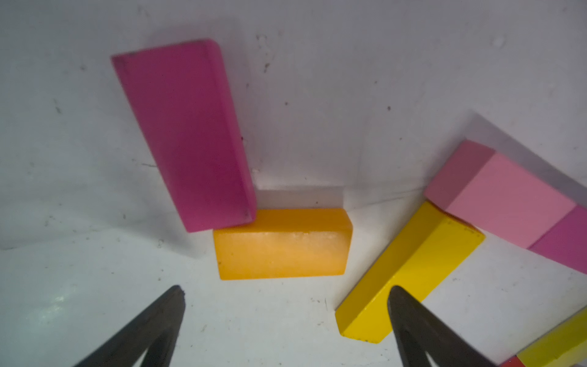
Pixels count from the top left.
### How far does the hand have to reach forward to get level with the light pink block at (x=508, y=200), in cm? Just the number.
1.4

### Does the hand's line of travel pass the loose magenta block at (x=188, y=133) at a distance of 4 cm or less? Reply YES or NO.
NO.

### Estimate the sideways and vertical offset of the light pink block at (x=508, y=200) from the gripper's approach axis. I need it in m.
right 0.096 / up 0.040

